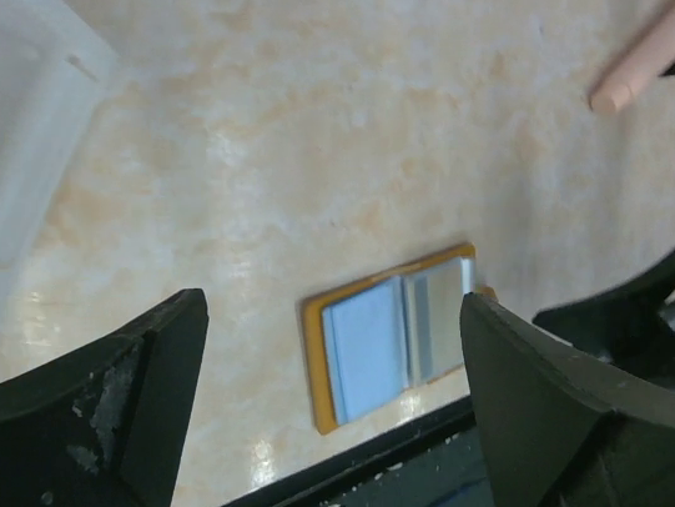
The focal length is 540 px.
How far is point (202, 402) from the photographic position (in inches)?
13.17

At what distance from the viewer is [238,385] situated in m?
0.35

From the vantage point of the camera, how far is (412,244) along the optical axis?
0.40 metres

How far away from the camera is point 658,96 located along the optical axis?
547 mm

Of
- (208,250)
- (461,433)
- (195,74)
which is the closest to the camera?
(195,74)

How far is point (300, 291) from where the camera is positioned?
355 millimetres

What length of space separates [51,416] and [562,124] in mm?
482

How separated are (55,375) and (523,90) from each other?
426mm

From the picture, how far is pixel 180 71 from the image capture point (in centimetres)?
28.2

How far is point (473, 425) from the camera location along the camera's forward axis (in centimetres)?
49.7

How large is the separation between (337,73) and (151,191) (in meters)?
0.14

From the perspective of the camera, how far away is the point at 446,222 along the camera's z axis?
416 mm

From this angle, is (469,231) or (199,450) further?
(469,231)

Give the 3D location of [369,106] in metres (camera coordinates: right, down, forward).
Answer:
(0.021, -0.097, 0.354)

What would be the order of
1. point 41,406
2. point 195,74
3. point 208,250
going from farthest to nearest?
point 208,250 → point 195,74 → point 41,406

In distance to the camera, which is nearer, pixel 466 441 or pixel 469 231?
pixel 469 231

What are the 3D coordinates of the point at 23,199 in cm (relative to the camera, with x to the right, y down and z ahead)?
(-13.0, -2.2, 21.9)

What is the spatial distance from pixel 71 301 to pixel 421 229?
24.1 centimetres

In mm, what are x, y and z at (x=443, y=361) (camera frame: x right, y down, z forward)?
(84, 85, 432)

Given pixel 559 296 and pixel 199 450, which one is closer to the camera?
pixel 199 450

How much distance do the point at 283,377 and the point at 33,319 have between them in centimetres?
15.9

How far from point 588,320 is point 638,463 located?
370 millimetres

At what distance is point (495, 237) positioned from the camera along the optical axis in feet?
1.48
